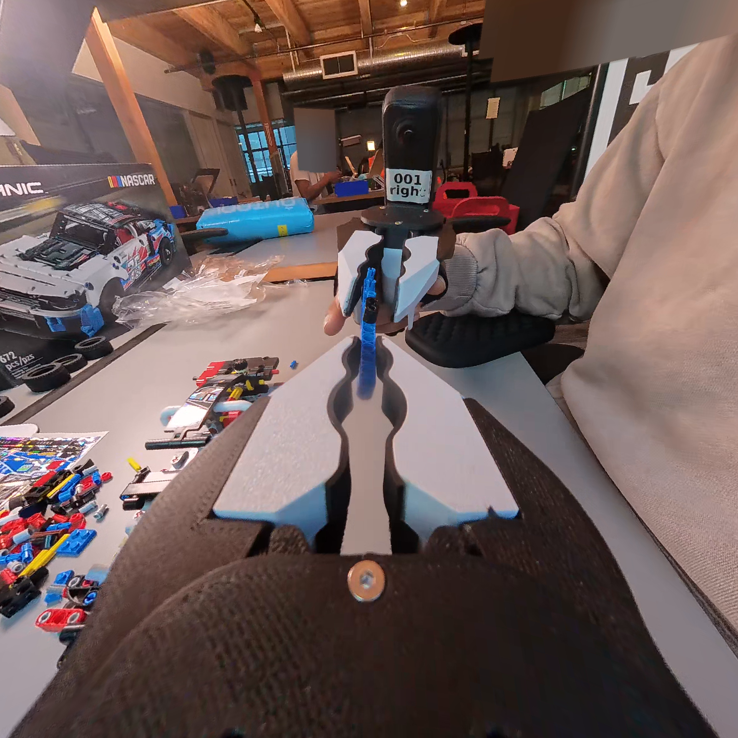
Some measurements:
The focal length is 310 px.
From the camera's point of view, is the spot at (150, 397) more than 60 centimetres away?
No.
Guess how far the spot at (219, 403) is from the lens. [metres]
0.235
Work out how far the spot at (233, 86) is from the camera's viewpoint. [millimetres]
3338
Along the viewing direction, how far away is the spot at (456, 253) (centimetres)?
34.1
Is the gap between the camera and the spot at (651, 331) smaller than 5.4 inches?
No.
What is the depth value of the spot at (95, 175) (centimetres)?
51.2
